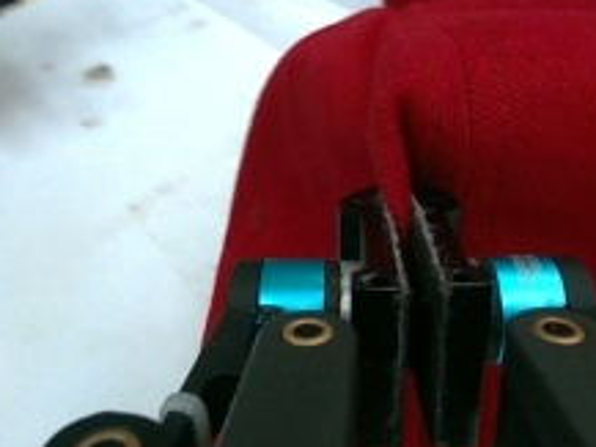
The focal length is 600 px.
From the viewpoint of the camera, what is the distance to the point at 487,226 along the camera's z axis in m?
0.113

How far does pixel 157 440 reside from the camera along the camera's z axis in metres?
0.057

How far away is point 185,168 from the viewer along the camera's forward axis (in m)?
0.304

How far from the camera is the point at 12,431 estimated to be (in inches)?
8.84

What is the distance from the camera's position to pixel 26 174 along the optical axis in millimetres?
337

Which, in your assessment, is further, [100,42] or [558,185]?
[100,42]

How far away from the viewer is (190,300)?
244mm

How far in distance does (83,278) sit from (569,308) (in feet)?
0.762

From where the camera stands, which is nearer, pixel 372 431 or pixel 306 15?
pixel 372 431

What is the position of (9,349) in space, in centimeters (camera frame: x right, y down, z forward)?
(-11.8, 5.2, 25.2)

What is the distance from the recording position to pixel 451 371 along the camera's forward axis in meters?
0.083

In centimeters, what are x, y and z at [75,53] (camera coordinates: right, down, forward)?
(-15.6, -12.0, 42.6)

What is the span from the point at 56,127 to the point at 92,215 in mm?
95

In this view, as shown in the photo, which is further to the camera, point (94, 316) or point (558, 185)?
point (94, 316)

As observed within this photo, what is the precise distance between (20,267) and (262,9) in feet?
0.745

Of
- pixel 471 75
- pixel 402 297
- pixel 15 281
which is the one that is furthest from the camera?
pixel 15 281

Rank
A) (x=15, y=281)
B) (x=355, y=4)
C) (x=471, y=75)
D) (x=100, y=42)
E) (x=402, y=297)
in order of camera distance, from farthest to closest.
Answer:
1. (x=100, y=42)
2. (x=355, y=4)
3. (x=15, y=281)
4. (x=471, y=75)
5. (x=402, y=297)

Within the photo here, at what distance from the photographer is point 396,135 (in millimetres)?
102

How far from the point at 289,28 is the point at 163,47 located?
88mm

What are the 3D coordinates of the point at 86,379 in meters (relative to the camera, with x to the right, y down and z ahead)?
(-0.079, 0.059, 0.231)

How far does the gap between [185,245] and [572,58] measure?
7.33 inches

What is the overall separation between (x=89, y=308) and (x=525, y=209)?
0.655ft

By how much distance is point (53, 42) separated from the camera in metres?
0.447
